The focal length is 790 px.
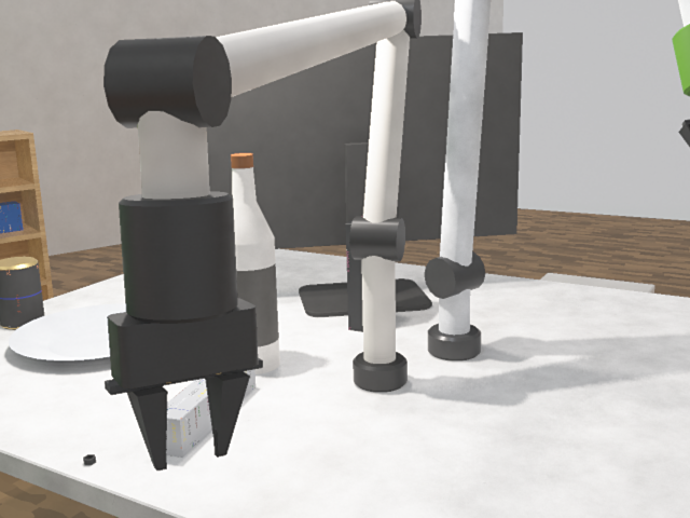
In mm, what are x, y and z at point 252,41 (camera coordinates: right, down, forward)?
(-67, -157, 568)

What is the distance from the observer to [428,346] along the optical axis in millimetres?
1148

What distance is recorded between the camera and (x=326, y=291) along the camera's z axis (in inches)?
56.33

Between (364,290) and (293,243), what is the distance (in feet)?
1.234

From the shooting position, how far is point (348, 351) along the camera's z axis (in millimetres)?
1170

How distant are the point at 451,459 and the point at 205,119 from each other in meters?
0.528

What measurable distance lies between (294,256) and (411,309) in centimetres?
45.8

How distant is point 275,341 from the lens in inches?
43.35

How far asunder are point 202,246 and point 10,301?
93.5cm

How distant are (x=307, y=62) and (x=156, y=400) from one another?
1.075 feet

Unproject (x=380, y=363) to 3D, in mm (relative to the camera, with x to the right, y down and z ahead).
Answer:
(45, 135, 1028)

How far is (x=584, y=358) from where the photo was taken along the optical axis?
1.124 meters

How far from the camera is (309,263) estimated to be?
5.463 feet

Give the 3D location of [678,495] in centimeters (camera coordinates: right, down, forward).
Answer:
(32.3, 23.0, 78.0)

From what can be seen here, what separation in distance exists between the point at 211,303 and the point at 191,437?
44.6cm

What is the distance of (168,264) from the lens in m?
0.468

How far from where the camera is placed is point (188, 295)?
473 mm

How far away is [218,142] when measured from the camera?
1304mm
